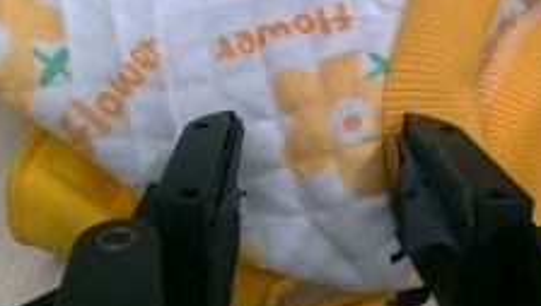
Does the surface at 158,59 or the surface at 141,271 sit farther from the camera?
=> the surface at 158,59
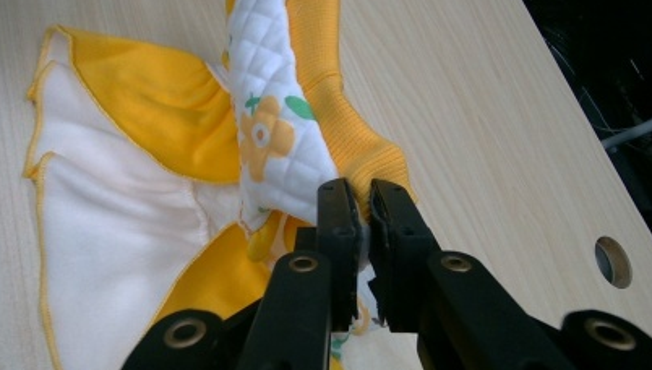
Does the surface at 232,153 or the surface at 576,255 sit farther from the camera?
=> the surface at 576,255
